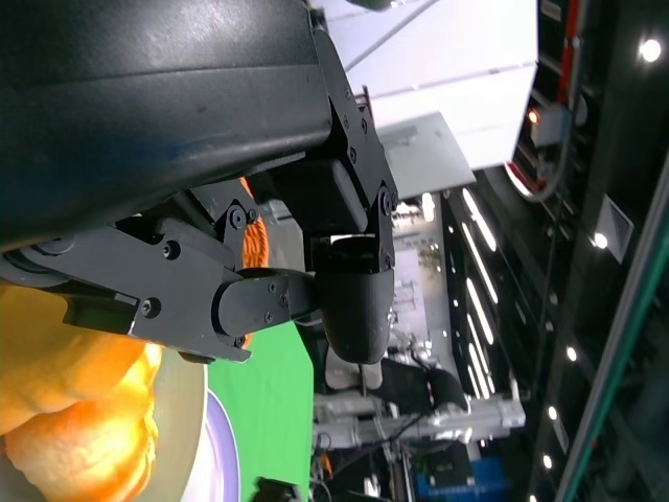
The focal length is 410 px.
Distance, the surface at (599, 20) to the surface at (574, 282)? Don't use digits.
Seven feet

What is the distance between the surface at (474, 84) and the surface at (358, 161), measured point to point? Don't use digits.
Seven feet

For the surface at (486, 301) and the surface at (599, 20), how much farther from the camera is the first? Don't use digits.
Seven feet

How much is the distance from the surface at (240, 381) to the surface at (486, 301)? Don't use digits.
Sixteen feet

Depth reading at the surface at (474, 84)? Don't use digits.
Seven feet

